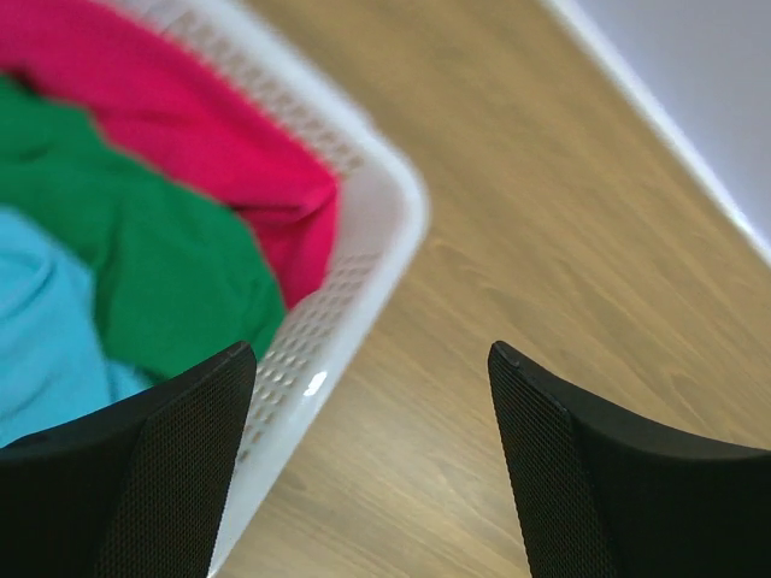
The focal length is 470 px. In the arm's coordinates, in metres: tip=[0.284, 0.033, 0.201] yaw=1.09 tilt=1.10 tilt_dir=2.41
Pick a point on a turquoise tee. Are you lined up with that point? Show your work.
Turquoise tee: at (48, 313)
Where the gripper would land if lowered straight down: (285, 362)
Gap right in the picture ~ -0.105 m
Gap up in the picture ~ 0.019 m
Picture right, in the arm's axes = (cos(yaw), sin(yaw)) = (cos(1.09), sin(1.09)) = (0.462, 0.887)
Picture up, in the arm's axes = (-sin(yaw), cos(yaw)) = (-0.887, 0.462)
Move = gap right * picture right + gap up * picture up = -0.105 * (0.462, 0.887) + 0.019 * (-0.887, 0.462) = (-0.065, -0.084) m
Target = tip + move = (0.284, 0.033) + (-0.065, -0.084) = (0.219, -0.051) m
Length of the move = sqrt((-0.065)**2 + (-0.084)**2) = 0.106 m
Lined up (within 0.02 m)? 0.106 >= 0.02, so no
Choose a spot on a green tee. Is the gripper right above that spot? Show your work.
Green tee: at (158, 241)
Where the gripper would land if lowered straight down: (285, 362)
Gap right in the picture ~ -0.065 m
Gap up in the picture ~ 0.058 m
Picture right, in the arm's axes = (cos(yaw), sin(yaw)) = (cos(1.09), sin(1.09)) = (0.462, 0.887)
Picture up, in the arm's axes = (-sin(yaw), cos(yaw)) = (-0.887, 0.462)
Move = gap right * picture right + gap up * picture up = -0.065 * (0.462, 0.887) + 0.058 * (-0.887, 0.462) = (-0.081, -0.031) m
Target = tip + move = (0.284, 0.033) + (-0.081, -0.031) = (0.203, 0.002) m
Length of the move = sqrt((-0.081)**2 + (-0.031)**2) = 0.087 m
Lined up (within 0.02 m)? 0.087 >= 0.02, so no
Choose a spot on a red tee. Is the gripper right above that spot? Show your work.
Red tee: at (182, 108)
Where the gripper would land if lowered straight down: (285, 362)
Gap right in the picture ~ -0.060 m
Gap up in the picture ~ 0.138 m
Picture right, in the arm's axes = (cos(yaw), sin(yaw)) = (cos(1.09), sin(1.09)) = (0.462, 0.887)
Picture up, in the arm's axes = (-sin(yaw), cos(yaw)) = (-0.887, 0.462)
Move = gap right * picture right + gap up * picture up = -0.060 * (0.462, 0.887) + 0.138 * (-0.887, 0.462) = (-0.150, 0.011) m
Target = tip + move = (0.284, 0.033) + (-0.150, 0.011) = (0.134, 0.044) m
Length of the move = sqrt((-0.150)**2 + 0.011**2) = 0.150 m
Lined up (within 0.02 m)? 0.150 >= 0.02, so no
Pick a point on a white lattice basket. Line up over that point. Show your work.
White lattice basket: at (386, 230)
Where the gripper would land if lowered straight down: (285, 362)
Gap right in the picture ~ 0.053 m
Gap up in the picture ~ 0.075 m
Picture right, in the arm's axes = (cos(yaw), sin(yaw)) = (cos(1.09), sin(1.09)) = (0.462, 0.887)
Picture up, in the arm's axes = (-sin(yaw), cos(yaw)) = (-0.887, 0.462)
Move = gap right * picture right + gap up * picture up = 0.053 * (0.462, 0.887) + 0.075 * (-0.887, 0.462) = (-0.042, 0.082) m
Target = tip + move = (0.284, 0.033) + (-0.042, 0.082) = (0.242, 0.115) m
Length of the move = sqrt((-0.042)**2 + 0.082**2) = 0.092 m
Lined up before the move (within 0.02 m)? 0.092 >= 0.02, so no
